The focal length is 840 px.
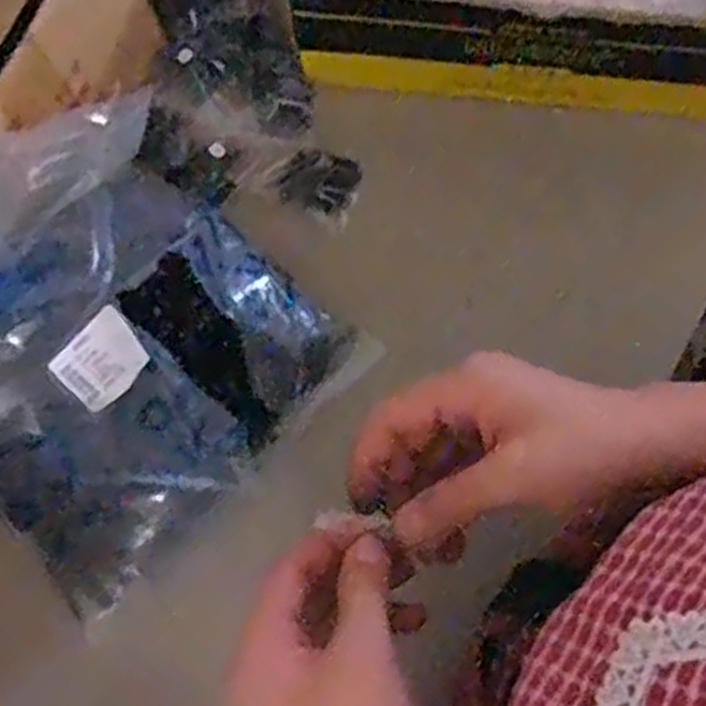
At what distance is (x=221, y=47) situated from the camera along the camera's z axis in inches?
22.06

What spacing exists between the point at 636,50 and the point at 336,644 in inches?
15.09

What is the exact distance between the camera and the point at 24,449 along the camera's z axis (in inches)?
18.24

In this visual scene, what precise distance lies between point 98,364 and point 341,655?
0.218 meters

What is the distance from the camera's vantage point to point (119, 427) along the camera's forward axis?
46.5 centimetres

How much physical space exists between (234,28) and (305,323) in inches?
8.23

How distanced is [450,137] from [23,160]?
0.881 ft

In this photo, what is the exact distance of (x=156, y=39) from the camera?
1.864ft

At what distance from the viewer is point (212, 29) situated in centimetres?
56.0

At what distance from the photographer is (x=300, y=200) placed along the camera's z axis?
54.6 centimetres

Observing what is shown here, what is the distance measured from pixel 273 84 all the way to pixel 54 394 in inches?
9.72

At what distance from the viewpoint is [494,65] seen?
538 millimetres

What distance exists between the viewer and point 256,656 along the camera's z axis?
346 millimetres

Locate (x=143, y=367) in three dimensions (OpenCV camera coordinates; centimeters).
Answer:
(-11.3, 0.8, 46.0)

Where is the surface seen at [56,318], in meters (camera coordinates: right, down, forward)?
(-0.160, -0.018, 0.461)

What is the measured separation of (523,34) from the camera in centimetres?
50.8

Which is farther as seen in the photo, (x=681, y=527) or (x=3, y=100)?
(x=3, y=100)

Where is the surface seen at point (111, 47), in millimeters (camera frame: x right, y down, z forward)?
(-148, -188, 528)

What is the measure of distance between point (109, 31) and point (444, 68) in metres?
0.210
